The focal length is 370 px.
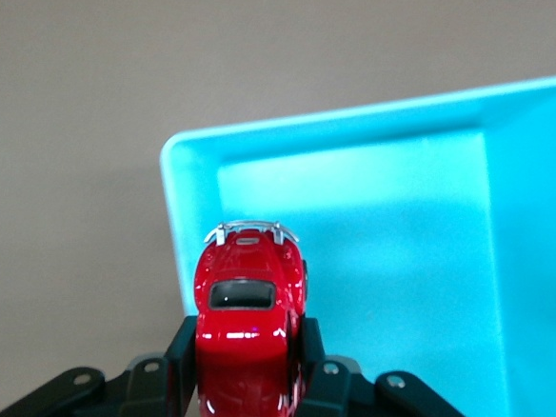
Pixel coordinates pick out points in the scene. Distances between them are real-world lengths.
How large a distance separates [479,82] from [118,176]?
307 mm

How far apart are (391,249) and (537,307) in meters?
0.107

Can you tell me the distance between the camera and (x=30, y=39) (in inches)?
12.01

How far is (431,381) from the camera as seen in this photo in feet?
1.033

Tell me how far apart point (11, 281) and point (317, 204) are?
27.8cm

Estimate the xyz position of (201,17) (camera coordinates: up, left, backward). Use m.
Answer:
(0.156, 0.063, -0.298)

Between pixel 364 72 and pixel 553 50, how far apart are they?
0.150m

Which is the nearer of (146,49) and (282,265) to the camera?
(282,265)

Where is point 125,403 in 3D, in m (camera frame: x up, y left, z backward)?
(-0.051, 0.040, -0.096)

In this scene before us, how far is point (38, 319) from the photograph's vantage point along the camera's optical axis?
32.7cm

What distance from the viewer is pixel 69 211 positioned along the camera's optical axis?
31.7 cm

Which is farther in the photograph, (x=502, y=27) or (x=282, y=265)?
(x=502, y=27)

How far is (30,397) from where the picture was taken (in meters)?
0.101

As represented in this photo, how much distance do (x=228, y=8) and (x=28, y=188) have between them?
0.230 metres

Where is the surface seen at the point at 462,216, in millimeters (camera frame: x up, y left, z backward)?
(-7, -151, -301)

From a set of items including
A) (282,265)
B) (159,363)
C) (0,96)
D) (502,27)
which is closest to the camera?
(159,363)

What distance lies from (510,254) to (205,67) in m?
0.282

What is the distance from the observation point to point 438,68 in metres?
0.293

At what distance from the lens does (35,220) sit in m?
0.319

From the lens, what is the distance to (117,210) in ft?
1.033

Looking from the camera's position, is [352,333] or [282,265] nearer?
[282,265]

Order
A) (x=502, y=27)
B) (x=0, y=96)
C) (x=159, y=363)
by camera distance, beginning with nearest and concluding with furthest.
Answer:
(x=159, y=363)
(x=502, y=27)
(x=0, y=96)

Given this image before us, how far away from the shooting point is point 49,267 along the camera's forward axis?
322 millimetres
